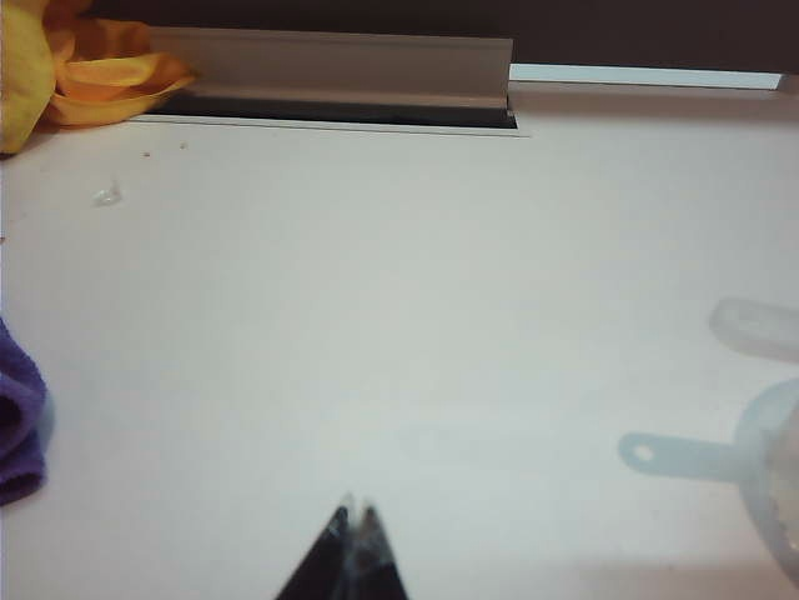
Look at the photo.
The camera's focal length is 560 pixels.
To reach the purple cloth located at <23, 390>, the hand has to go left.
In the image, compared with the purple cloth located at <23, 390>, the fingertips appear lower.
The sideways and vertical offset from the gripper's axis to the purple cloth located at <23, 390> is 14.7cm left and 6.2cm down.
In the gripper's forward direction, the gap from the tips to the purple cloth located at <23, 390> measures 11.6cm.
